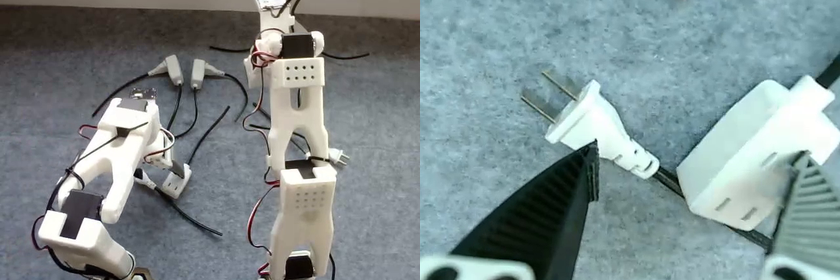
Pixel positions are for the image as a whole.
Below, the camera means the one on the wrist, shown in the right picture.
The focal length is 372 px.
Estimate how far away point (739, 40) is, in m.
0.114
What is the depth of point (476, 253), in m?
0.081
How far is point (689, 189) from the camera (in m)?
0.132
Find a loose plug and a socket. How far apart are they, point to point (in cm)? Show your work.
Loose plug: at (594, 120), depth ≈ 12.4 cm
Socket: at (759, 151), depth ≈ 11.4 cm
Offset in the image plane ≈ 5.2 cm
Depth offset = 12.4 - 11.4 = 1.0 cm
Straight-line distance = sqrt(offset in the image plane^2 + depth offset^2) = sqrt(5.2^2 + 1.0^2) = 5.3 cm
